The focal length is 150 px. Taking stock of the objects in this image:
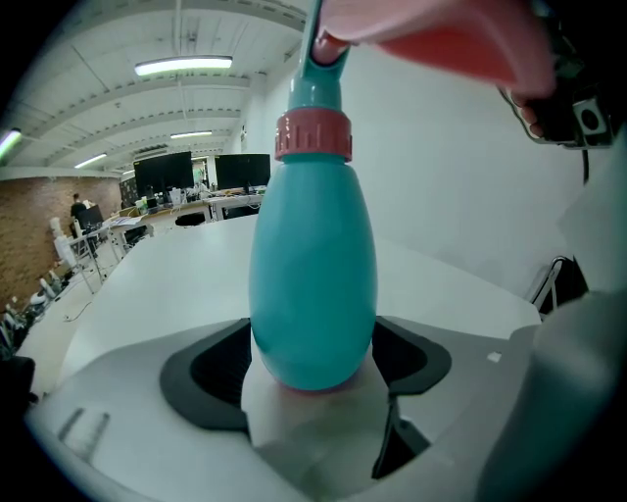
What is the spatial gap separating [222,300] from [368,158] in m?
1.175

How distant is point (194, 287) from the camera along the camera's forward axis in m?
0.176

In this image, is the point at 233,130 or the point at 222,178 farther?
the point at 233,130

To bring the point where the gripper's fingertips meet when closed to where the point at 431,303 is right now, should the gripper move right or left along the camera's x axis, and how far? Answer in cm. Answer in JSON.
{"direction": "right", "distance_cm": 13.7}

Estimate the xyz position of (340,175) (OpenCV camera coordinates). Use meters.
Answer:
(0.011, -0.029, 0.054)

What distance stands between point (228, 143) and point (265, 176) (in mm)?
4800

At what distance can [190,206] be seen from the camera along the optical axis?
3.480ft

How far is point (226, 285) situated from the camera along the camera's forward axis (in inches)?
7.34

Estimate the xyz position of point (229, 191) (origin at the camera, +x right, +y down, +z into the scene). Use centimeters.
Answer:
(-87.8, -59.5, 137.9)

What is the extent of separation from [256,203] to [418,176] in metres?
1.446

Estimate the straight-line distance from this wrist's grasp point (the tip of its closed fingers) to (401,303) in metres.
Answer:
0.105

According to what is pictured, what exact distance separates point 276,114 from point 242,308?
249.3 cm

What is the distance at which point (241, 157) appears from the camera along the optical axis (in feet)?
4.317

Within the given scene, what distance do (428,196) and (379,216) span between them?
0.364 metres

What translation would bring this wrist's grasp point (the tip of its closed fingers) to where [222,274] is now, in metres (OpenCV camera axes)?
(-0.151, -0.012, 0.101)

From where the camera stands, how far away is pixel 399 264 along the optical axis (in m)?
0.227

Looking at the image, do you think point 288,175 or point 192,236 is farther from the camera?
point 192,236

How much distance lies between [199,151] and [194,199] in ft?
17.570

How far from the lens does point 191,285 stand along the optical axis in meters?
0.179

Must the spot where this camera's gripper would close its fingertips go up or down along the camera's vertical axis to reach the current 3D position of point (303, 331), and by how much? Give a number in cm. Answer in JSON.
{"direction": "up", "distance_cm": 2.0}

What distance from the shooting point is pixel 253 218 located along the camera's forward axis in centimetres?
52.0

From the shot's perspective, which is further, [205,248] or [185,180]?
[185,180]

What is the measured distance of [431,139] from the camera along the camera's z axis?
0.584 m

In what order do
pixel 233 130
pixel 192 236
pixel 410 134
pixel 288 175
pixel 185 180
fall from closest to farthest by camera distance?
pixel 288 175 < pixel 192 236 < pixel 410 134 < pixel 185 180 < pixel 233 130

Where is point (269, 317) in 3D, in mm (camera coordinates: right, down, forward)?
(-18, 29, 57)

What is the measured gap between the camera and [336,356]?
0.058 metres

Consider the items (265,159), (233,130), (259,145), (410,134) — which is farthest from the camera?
(233,130)
